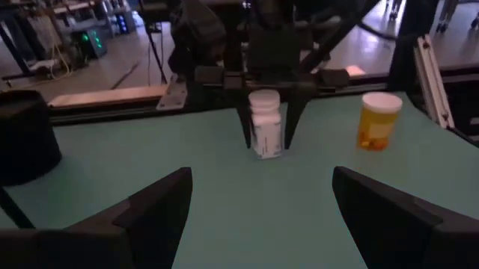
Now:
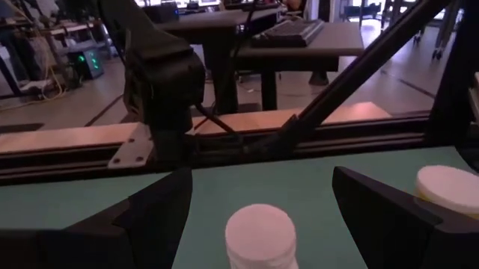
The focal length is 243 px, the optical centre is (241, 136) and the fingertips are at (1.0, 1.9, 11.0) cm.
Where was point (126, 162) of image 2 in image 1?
[169, 106]
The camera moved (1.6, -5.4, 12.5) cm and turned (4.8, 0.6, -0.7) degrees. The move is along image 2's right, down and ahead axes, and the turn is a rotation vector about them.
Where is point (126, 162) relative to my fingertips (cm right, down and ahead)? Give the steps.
In image 1: (169, 106)
Lens distortion: small
With the camera's turn undone = (169, 106) rotated by (-4.8, -0.6, 0.7) degrees = (167, 126)
Parallax in x = 167 - 126 = 41 px
Pixels from centre = 167 - 241 = -74 px
Depth = (focal length * move right - pixels from centre * move ahead) / parallax = (243 * 1.6 - (-74) * 12.5) / 41 = (388.8 - (-925)) / 41 = 1313.8 / 41 = 32.0 cm
Right of the camera: about -15.3 cm
Down from the camera: about 3.4 cm
From the fingertips = (right, down, depth) - fingertips = (-15.3, 3.4, 32.0) - (1.0, 1.9, 11.0) = (-16.3, 1.5, 21.0) cm
Between the fingers? no
